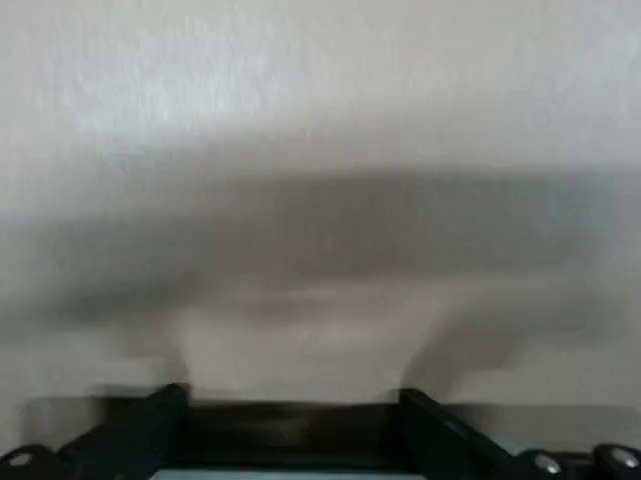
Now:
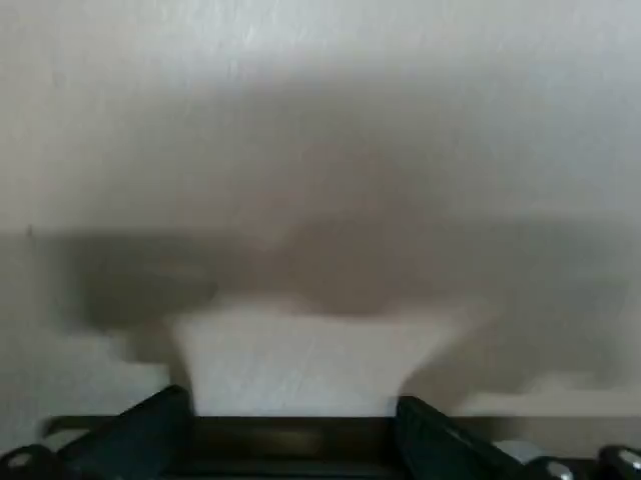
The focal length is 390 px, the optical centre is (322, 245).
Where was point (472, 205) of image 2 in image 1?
out of view
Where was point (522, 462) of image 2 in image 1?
on the gripper
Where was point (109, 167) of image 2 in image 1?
out of view
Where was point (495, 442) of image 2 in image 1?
on the gripper
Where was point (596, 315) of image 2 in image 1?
out of view
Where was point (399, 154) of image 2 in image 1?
out of view
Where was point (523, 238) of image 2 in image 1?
out of view
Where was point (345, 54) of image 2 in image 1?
out of view
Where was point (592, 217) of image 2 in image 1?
out of view
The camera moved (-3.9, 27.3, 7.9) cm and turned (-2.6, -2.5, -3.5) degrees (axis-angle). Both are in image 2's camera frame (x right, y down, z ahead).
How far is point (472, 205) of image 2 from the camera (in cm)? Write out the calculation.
Same point in image 1: out of view, so can't triangulate
Estimated depth: about 10.6 cm
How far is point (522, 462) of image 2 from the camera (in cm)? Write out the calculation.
Same point in image 1: it moves with the camera, so can't triangulate
Estimated depth: about 9.4 cm
